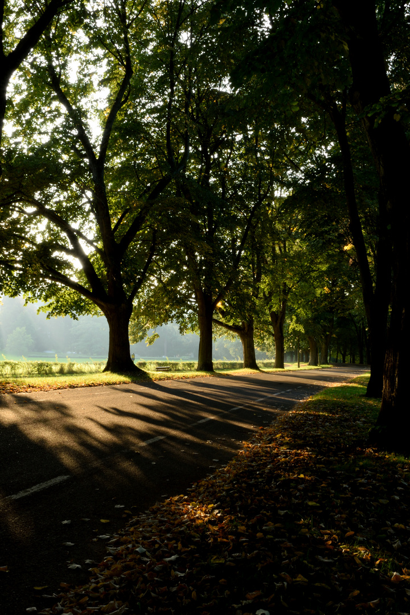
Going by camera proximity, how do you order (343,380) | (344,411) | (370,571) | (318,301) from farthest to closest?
(318,301) → (343,380) → (344,411) → (370,571)

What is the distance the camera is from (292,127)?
37.2ft

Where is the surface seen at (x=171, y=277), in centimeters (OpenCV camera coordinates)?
(-184, -162, 2009)

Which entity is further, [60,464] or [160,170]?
[160,170]

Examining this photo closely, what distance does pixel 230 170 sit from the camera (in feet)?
73.5

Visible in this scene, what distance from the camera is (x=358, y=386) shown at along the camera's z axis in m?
18.4

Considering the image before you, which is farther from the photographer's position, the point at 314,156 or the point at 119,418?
the point at 314,156

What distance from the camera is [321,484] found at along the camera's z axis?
4.45 meters

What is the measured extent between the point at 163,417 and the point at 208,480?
12.1 ft

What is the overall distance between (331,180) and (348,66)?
439 centimetres

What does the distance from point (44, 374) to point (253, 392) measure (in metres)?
12.1

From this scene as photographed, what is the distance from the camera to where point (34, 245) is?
1584 centimetres

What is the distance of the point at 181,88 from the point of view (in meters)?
19.5

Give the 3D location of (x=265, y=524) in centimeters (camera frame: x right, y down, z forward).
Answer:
(57, 204, 348)

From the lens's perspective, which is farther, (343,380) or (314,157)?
(343,380)

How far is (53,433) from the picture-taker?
6.25 meters

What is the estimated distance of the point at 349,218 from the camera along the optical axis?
490 inches

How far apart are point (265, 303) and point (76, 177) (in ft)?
69.1

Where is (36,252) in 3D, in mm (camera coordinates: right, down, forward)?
(-6929, -2255, 15203)

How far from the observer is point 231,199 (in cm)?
2153

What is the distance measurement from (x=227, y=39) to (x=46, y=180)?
821 cm

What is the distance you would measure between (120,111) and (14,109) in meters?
5.01

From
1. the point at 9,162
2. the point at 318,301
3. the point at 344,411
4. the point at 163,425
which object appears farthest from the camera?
the point at 318,301
